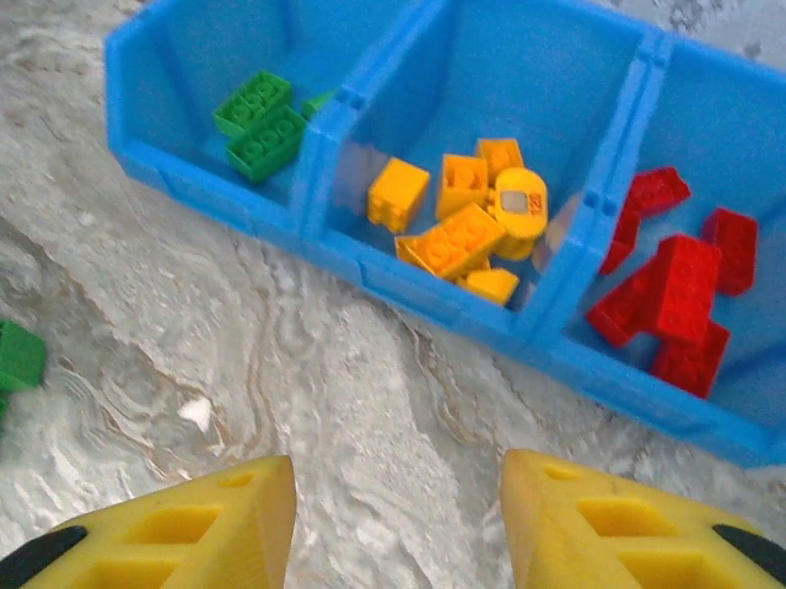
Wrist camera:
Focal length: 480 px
[request] As a diptych made by cutting this image in two, which panel shows the green brick at (22, 350), left or right?
[reply] Left
[request] If someone blew on the green brick at (22, 350) from the side facing the middle of the photo, which way would it drift in the image, right or left?
[reply] Left
[request] To get the blue bin at (536, 73) more centred, should the arm rotate the camera a bit right?
[reply] Yes
[request] Going from the top of the image toward the bottom, which do you get to later: the green brick at (22, 350) or the green lego at (258, 153)?
[reply] The green brick
[request] Would turning the camera to the right make the green lego at (258, 153) drift toward the edge of the frame?
[reply] Yes
[request] If the green lego at (258, 153) were removed, would the number of items to the left of the gripper, from the camera's view, go down?
[reply] Yes
